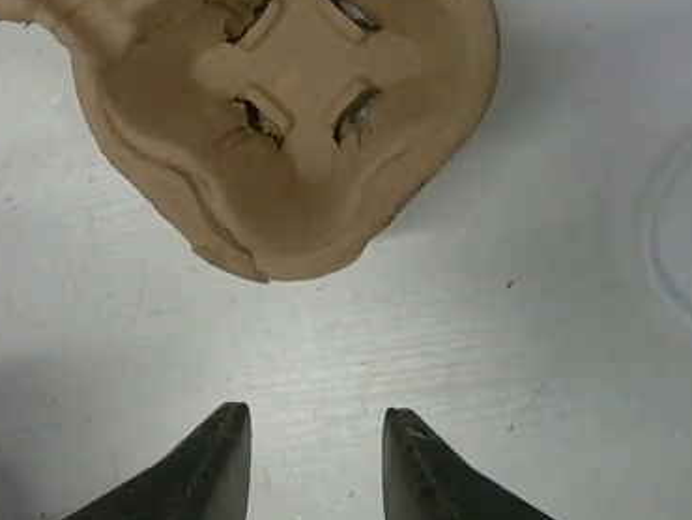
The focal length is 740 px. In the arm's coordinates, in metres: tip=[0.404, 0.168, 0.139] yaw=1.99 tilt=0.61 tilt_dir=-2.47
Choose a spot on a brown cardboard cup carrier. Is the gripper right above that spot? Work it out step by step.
Brown cardboard cup carrier: pixel (283, 43)
Where the gripper would land: (379, 283)
Offset right in the picture ~ -0.031 m
Offset up in the picture ~ 0.083 m
Picture right, in the arm's axes = (cos(yaw), sin(yaw)) = (cos(1.99), sin(1.99)) = (-0.407, 0.913)
Picture up, in the arm's axes = (-sin(yaw), cos(yaw)) = (-0.913, -0.407)
Move = offset right * picture right + offset up * picture up = -0.031 * (-0.407, 0.913) + 0.083 * (-0.913, -0.407) = (-0.063, -0.062) m
Target = tip + move = (0.404, 0.168) + (-0.063, -0.062) = (0.341, 0.106) m
Length of the move = sqrt((-0.063)**2 + (-0.062)**2) = 0.088 m
Lined up (within 0.02 m)? 0.088 >= 0.02, so no
